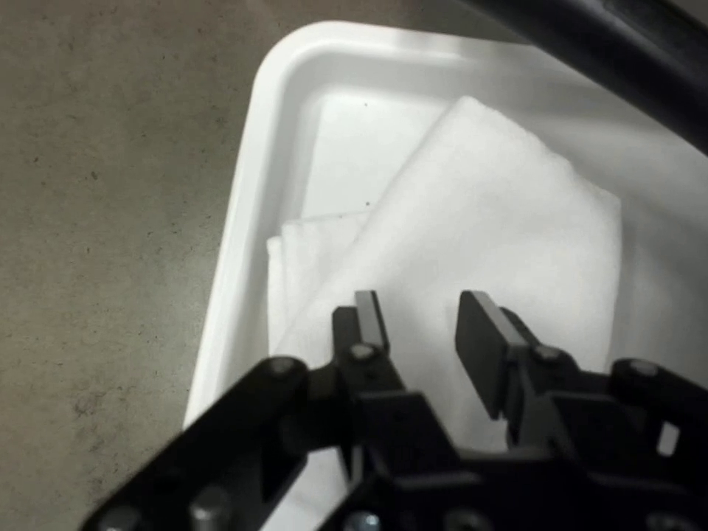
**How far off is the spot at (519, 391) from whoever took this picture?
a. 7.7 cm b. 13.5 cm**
b. 13.5 cm

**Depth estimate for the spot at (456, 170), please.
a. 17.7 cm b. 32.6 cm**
a. 17.7 cm

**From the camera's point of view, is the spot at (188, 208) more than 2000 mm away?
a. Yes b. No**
b. No

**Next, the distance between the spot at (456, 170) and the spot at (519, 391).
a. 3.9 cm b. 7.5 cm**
b. 7.5 cm

